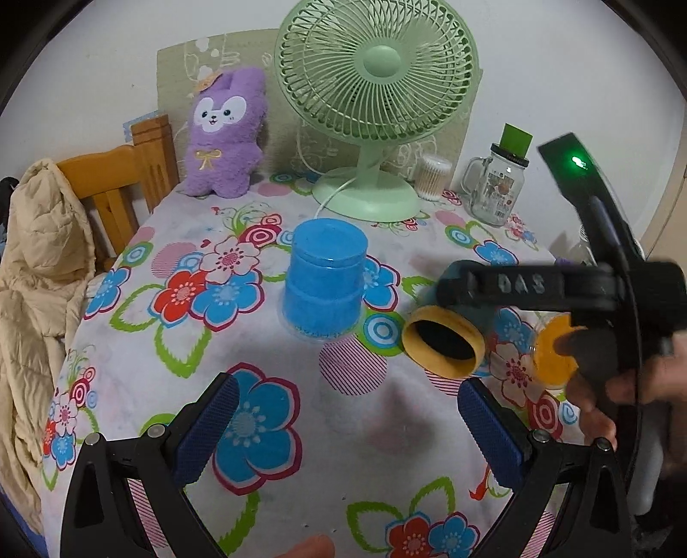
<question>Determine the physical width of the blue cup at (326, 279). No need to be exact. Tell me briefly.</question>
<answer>For the blue cup at (326, 279), the width is 2 in.</answer>
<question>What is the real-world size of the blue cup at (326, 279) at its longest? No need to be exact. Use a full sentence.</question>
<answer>End to end, the blue cup at (326, 279) spans about 4 in.</answer>
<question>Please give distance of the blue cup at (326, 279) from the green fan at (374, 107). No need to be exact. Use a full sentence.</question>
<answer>In the real scene, the blue cup at (326, 279) and the green fan at (374, 107) are separated by 8 in, point to point.</answer>
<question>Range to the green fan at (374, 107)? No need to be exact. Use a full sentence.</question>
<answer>From where the picture was taken, the green fan at (374, 107) is about 9 in away.</answer>
